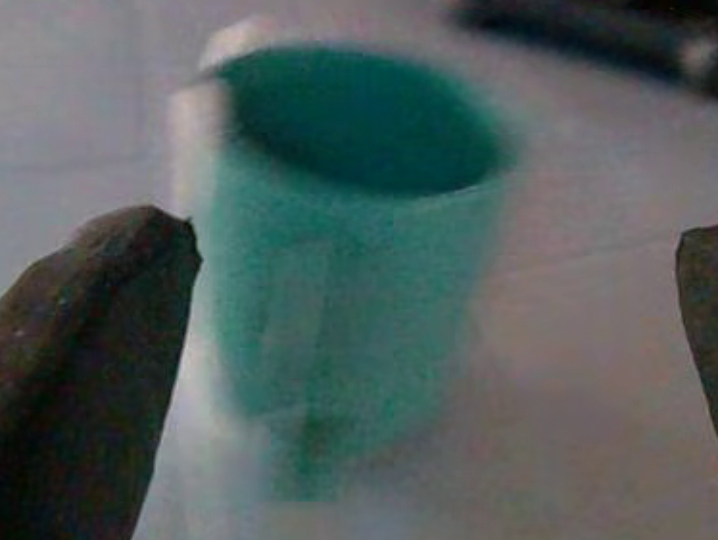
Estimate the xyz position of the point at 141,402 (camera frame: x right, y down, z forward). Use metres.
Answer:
(-0.023, 0.014, 0.085)

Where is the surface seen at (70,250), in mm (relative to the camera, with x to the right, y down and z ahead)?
(-30, -2, 81)

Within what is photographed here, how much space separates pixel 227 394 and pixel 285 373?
2.3 centimetres

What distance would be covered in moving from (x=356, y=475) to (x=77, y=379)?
0.503ft

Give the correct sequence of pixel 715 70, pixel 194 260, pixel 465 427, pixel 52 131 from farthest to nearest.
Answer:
pixel 715 70
pixel 52 131
pixel 465 427
pixel 194 260

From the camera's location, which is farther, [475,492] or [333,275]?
[475,492]

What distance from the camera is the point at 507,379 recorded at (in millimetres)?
249

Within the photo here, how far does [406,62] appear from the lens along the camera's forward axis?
20.5 cm

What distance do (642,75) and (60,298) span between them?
1.564ft

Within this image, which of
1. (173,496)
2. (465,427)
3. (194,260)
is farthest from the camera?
(465,427)

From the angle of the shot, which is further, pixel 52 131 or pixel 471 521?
pixel 52 131

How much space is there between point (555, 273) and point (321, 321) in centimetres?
15.7

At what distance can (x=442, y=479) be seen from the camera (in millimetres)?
216

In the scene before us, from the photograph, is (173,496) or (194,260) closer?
(194,260)

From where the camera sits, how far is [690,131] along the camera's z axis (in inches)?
16.92

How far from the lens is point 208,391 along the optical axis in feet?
0.744

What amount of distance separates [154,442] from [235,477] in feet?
0.396

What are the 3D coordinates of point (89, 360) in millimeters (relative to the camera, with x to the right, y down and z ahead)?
(-24, 8, 71)

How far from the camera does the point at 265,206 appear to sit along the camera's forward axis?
154mm

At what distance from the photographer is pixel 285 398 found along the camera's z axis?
0.611 ft

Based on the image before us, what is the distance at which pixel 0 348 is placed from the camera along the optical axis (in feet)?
0.218

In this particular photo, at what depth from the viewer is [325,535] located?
0.199 m
